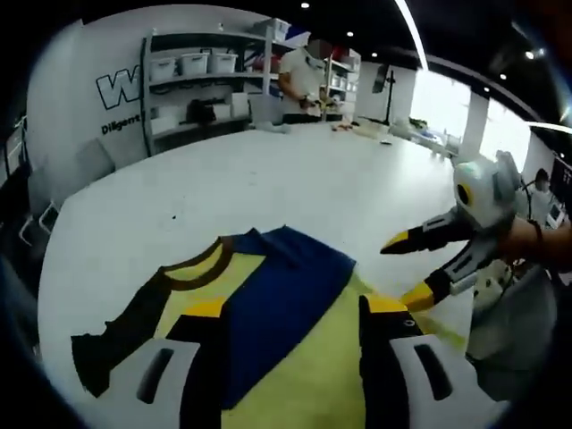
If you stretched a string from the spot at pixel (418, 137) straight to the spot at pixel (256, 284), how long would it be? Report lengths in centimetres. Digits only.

314

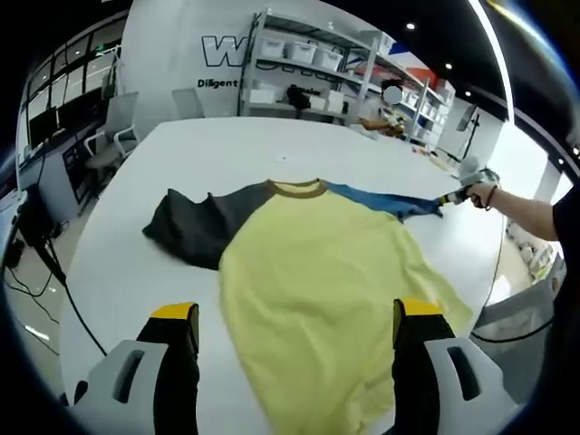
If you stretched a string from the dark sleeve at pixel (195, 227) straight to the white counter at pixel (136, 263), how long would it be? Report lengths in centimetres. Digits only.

10

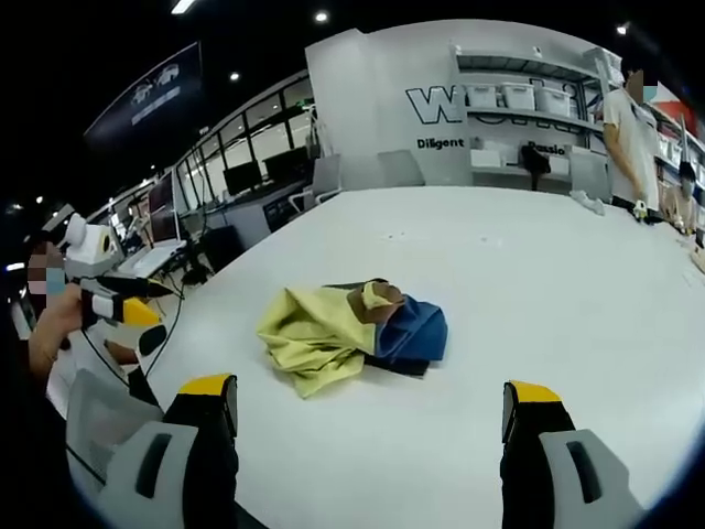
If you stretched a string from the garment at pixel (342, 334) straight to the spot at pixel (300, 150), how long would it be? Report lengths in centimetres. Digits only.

341

